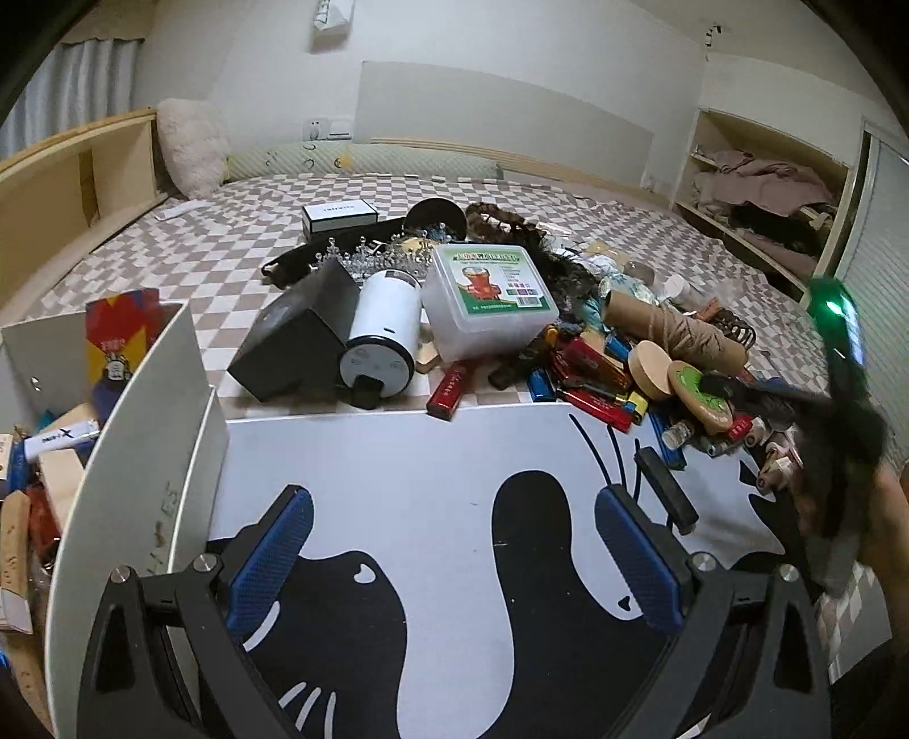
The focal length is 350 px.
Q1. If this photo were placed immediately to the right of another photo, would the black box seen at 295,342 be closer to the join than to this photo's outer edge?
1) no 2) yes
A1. 2

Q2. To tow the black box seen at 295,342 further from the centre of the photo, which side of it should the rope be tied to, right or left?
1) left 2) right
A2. 1

